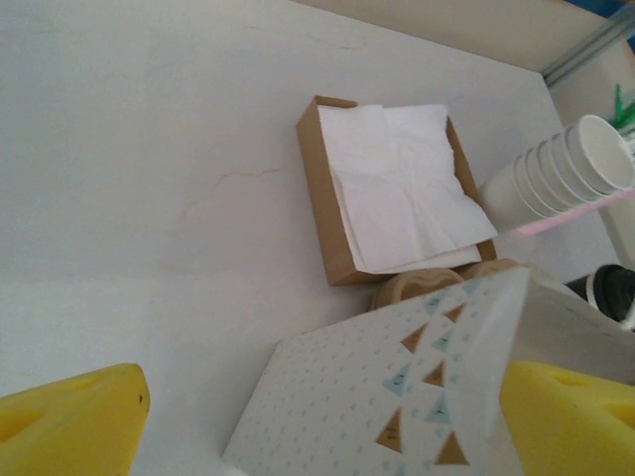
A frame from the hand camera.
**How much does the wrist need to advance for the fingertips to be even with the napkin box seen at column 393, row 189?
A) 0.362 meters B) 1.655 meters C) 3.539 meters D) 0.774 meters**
A)

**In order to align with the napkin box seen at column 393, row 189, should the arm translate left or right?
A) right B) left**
A)

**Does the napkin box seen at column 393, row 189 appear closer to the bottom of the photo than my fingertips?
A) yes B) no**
B)

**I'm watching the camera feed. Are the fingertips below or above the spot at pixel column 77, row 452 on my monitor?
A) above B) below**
A)

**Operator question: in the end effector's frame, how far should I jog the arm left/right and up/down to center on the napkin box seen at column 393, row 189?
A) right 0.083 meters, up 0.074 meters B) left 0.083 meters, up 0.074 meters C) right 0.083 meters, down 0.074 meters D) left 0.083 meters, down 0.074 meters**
C)

